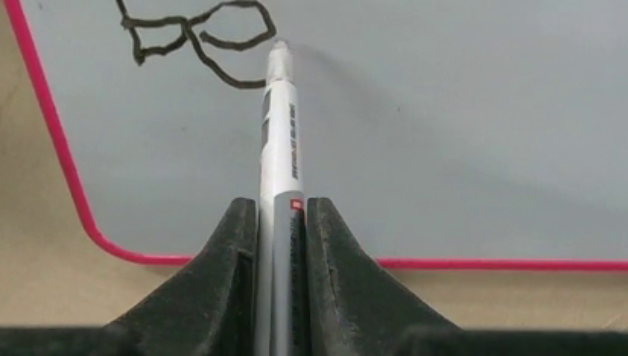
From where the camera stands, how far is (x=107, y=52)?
0.743ft

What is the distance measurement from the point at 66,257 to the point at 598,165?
0.802 ft

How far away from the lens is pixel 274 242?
12.9 cm

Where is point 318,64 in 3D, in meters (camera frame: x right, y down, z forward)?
(0.001, -0.039, 0.226)

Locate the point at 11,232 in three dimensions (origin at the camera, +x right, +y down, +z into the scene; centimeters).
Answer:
(-15.3, 2.7, 32.9)

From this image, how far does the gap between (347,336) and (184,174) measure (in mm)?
195

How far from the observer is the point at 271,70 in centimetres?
19.6

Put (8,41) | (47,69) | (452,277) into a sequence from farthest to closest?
1. (8,41)
2. (452,277)
3. (47,69)

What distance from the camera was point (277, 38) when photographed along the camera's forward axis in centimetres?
22.0

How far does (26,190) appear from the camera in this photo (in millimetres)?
333

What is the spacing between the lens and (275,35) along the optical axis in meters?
0.219

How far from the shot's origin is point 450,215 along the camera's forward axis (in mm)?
268

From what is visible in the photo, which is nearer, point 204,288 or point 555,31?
point 204,288

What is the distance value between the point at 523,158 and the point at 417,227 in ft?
0.169

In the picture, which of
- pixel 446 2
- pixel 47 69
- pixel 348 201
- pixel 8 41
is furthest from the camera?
pixel 8 41

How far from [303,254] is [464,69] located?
0.121 m

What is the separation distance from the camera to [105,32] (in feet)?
0.728

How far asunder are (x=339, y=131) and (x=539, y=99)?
7.0 centimetres

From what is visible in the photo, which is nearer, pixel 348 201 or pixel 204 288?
pixel 204 288

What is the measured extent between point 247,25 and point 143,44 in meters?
0.037

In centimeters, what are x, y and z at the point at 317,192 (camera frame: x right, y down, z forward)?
(0.1, 0.5, 26.2)

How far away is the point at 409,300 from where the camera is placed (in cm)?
9.1

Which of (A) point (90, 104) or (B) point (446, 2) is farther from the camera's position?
(A) point (90, 104)
